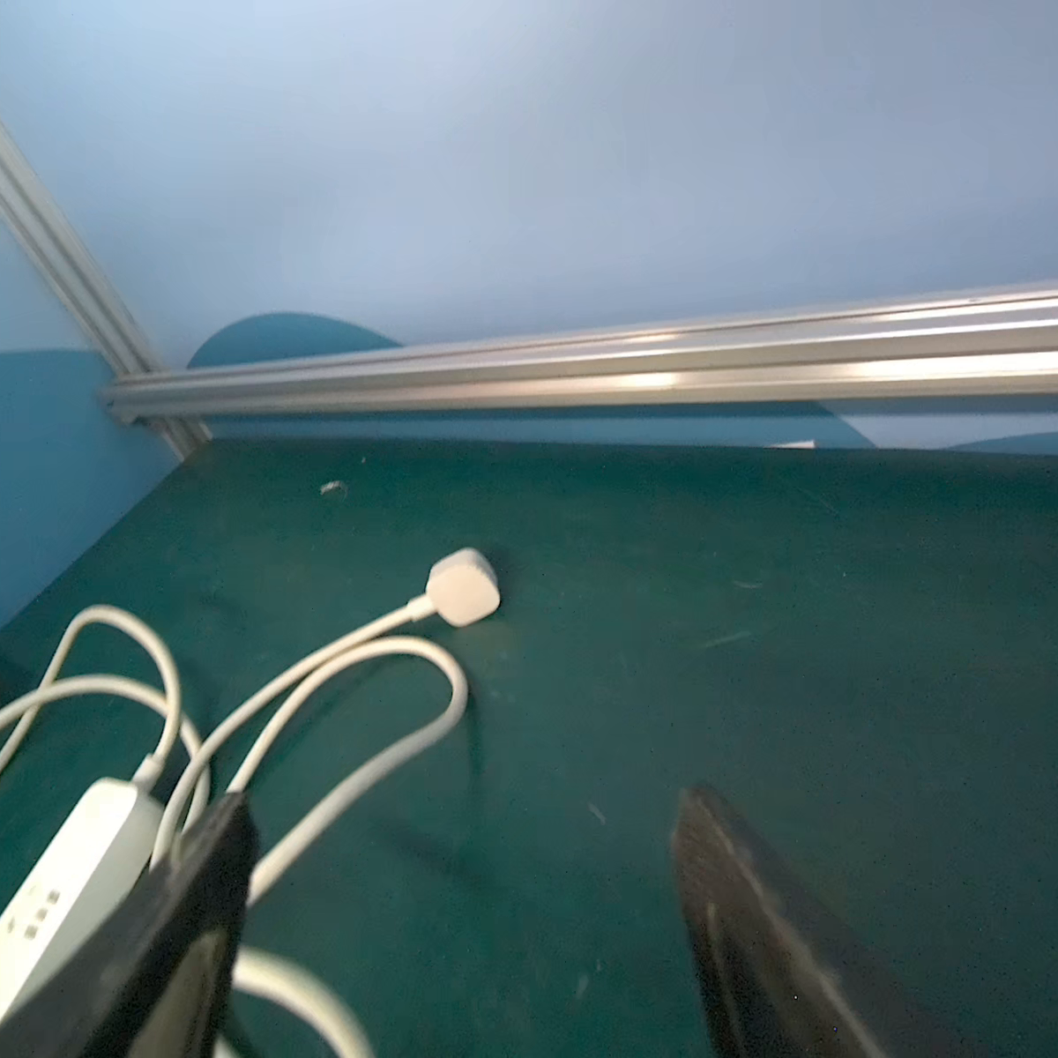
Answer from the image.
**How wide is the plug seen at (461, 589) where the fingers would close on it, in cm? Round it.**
4 cm

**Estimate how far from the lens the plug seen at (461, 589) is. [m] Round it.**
0.32 m

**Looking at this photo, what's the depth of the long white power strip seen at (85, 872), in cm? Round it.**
28 cm

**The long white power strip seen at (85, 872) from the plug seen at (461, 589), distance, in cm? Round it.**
22 cm

